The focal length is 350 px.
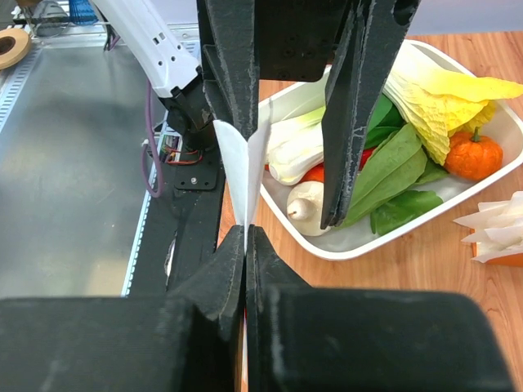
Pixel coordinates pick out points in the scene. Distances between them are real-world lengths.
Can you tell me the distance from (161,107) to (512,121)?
565 mm

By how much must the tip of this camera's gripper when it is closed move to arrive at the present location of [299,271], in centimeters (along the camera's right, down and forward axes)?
(6.6, 9.1, 35.2)

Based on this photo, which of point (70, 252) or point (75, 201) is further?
point (75, 201)

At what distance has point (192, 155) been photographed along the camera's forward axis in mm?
596

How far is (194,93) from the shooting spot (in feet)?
1.60

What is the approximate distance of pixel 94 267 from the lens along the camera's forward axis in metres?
0.53

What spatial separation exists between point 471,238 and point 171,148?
18.98 inches

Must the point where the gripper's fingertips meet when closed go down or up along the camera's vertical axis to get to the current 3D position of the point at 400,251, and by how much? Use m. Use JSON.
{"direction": "down", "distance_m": 0.062}

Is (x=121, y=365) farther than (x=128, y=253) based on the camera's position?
No

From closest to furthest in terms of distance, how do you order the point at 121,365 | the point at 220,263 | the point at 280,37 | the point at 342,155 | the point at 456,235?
the point at 121,365, the point at 220,263, the point at 342,155, the point at 280,37, the point at 456,235

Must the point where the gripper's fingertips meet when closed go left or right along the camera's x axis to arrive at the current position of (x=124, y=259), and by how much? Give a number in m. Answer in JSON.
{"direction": "left", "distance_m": 0.198}

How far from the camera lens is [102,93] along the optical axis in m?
0.69

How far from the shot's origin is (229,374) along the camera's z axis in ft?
0.20

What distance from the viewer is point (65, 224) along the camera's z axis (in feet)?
1.85

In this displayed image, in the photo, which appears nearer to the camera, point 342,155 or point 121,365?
point 121,365

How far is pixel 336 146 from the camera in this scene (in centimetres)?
14.2

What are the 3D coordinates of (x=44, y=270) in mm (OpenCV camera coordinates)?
(-340, 117, 532)

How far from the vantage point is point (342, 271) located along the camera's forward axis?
49.6 centimetres

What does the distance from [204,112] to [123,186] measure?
20.3 cm

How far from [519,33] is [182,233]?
71.2cm

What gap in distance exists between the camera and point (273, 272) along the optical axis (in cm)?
9.4

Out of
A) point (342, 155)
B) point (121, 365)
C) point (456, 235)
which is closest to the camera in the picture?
point (121, 365)

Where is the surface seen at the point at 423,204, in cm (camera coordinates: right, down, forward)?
(21.6, 1.2, 47.9)

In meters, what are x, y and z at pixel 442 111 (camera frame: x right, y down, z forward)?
(0.239, -0.112, 0.471)

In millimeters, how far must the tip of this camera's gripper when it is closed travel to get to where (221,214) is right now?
408

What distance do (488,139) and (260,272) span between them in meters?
0.53

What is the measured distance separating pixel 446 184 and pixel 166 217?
427 millimetres
